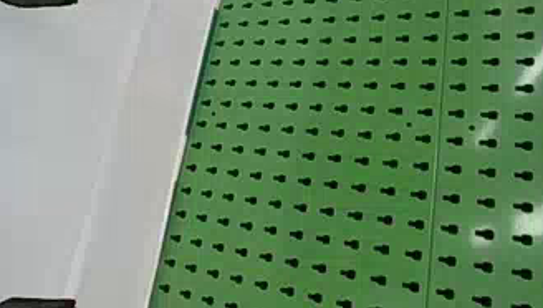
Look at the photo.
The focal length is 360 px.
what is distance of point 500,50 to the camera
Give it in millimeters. 633 millimeters.
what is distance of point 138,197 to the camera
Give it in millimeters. 648 millimeters.
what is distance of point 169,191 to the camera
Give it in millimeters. 733 millimeters.
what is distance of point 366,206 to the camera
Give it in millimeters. 631 millimeters.
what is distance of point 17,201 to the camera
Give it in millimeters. 439 millimeters.
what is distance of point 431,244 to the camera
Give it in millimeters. 585 millimeters.
